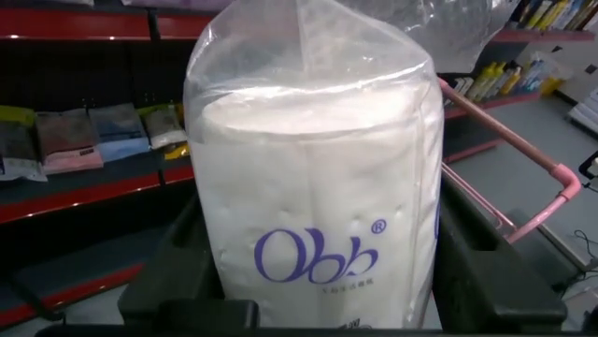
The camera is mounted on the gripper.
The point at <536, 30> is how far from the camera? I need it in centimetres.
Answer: 135.1cm
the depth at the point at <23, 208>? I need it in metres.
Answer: 0.697m
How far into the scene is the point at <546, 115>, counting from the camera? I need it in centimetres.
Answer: 319.7cm
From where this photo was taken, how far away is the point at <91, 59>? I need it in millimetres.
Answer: 796mm
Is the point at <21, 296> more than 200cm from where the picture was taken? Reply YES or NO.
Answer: NO
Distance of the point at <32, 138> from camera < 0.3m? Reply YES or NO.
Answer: NO
